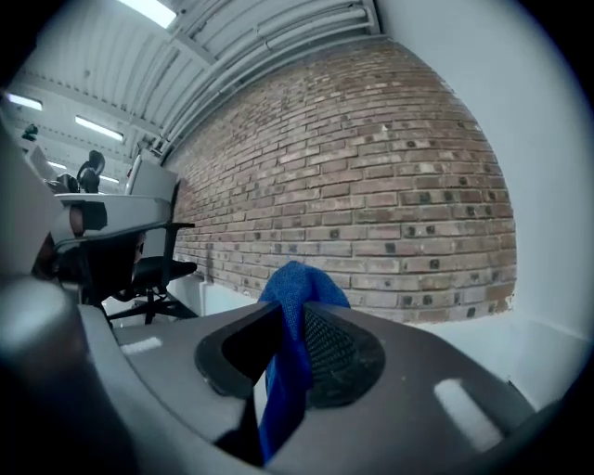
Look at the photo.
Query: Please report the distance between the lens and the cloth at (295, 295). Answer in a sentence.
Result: The range from the camera to the cloth at (295, 295) is 10.5 centimetres.
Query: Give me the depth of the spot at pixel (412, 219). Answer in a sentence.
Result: In this image, the depth of the spot at pixel (412, 219) is roughly 39.2 centimetres.
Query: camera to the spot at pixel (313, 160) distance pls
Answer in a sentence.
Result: From the lens, the spot at pixel (313, 160) is about 59.0 centimetres away.
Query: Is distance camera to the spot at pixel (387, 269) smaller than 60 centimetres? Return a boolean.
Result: True
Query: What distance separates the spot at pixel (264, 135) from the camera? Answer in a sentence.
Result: The z-distance from the camera to the spot at pixel (264, 135) is 76.5 centimetres.
